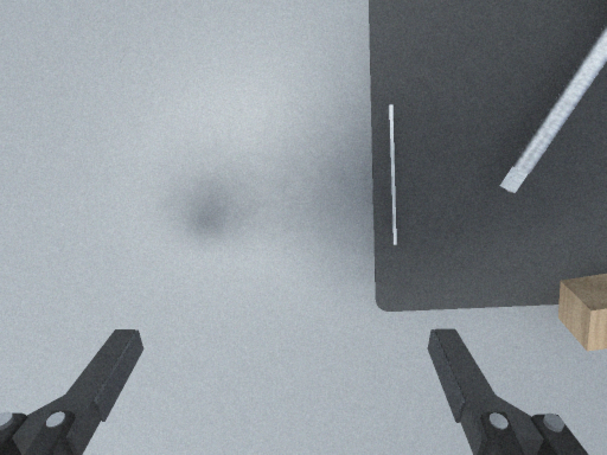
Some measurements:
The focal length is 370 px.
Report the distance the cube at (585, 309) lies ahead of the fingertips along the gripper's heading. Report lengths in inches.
1.4 in.

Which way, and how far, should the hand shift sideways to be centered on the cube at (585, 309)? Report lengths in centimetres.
Right 14.2 cm.

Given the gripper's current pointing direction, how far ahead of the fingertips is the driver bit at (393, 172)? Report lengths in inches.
2.4 in.

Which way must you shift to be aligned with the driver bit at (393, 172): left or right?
Right.

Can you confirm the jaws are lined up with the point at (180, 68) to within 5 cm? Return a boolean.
False

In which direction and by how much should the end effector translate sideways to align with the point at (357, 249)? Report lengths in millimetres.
Right 35 mm.

